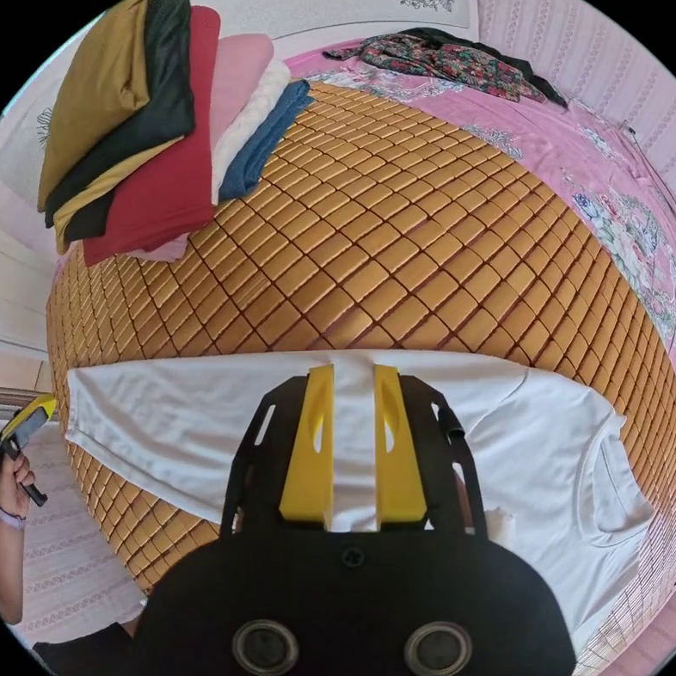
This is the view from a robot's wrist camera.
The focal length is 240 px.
Check if the spot at (x=152, y=290) is closer to camera than the spot at (x=492, y=252).
=> no
Range to the spot at (x=481, y=449)? Reply in plain English.
=> I'd estimate 17.9 centimetres.
what is distance of the spot at (x=457, y=251) to the camera
Reply in plain English.
=> 24.0 centimetres or so.
quick q: the spot at (x=420, y=271) under 40 centimetres from the cam?
=> yes
How far off is the spot at (x=175, y=429) from whoever took this picture? Reply in plain English.
=> Approximately 22.9 centimetres.
Taking 11 centimetres as the threshold, is the spot at (x=473, y=195) beyond it from the camera?
=> yes
